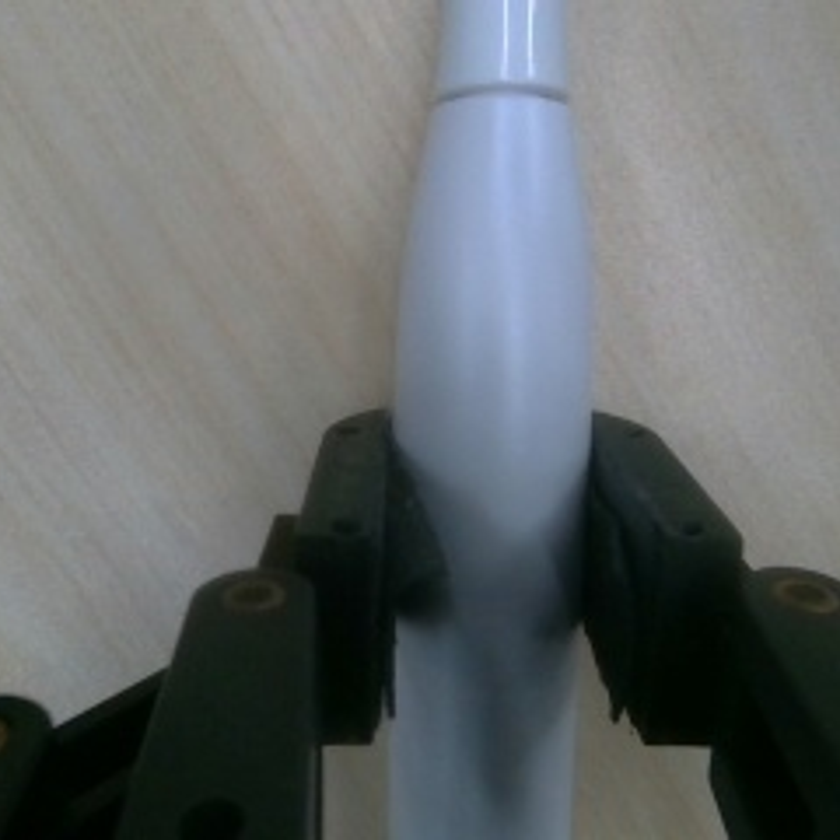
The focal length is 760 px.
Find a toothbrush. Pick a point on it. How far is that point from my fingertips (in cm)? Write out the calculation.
Where the fingertips would meet: at (471, 463), depth ≈ 11.2 cm
Toothbrush: at (491, 404), depth ≈ 8.1 cm
Ahead = object depth − fingertip depth = 8.1 − 11.2 = -3.1 cm
Right of the fingertips ≈ 0.0 cm
Down from the fingertips ≈ -0.8 cm
Total distance = √(ahead² + right² + down²) = √((-3.1)² + 0.0² + (-0.8)²) = 3.2 cm
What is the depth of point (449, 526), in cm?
8.5
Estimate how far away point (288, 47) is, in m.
0.100
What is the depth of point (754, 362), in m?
0.109
